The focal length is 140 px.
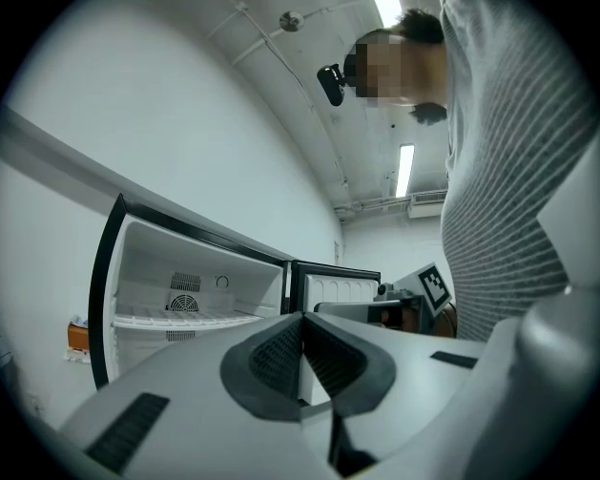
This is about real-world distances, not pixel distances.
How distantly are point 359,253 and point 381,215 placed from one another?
133.2 cm

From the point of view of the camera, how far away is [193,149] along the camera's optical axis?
696mm

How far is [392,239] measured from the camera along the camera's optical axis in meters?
3.505

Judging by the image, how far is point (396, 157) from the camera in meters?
2.276

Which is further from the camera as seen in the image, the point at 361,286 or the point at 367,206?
the point at 367,206

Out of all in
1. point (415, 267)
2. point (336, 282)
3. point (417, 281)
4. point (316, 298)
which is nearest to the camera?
point (417, 281)

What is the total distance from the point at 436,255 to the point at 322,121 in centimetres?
394.8

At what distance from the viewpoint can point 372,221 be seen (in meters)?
3.923

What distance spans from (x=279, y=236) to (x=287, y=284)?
40.25 inches

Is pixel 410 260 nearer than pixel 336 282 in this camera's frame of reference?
No

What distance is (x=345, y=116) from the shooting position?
5.720 ft

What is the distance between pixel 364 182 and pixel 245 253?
3.360 meters

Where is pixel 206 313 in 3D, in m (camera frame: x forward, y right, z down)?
(0.388, -0.300, 0.235)

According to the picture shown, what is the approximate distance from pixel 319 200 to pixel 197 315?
263.3 centimetres

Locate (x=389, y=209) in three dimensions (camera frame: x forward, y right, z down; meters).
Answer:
(3.647, 2.532, -0.868)

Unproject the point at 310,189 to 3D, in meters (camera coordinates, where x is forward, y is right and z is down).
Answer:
(2.376, 0.177, -0.863)

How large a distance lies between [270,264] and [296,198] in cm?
160.6

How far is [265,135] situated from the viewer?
138.0 cm

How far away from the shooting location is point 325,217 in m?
2.939

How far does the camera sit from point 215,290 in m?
0.434

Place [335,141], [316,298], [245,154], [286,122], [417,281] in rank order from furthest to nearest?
1. [335,141]
2. [286,122]
3. [245,154]
4. [316,298]
5. [417,281]

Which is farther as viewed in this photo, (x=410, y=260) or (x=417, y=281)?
(x=410, y=260)

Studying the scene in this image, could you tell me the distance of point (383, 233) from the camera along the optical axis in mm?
3664
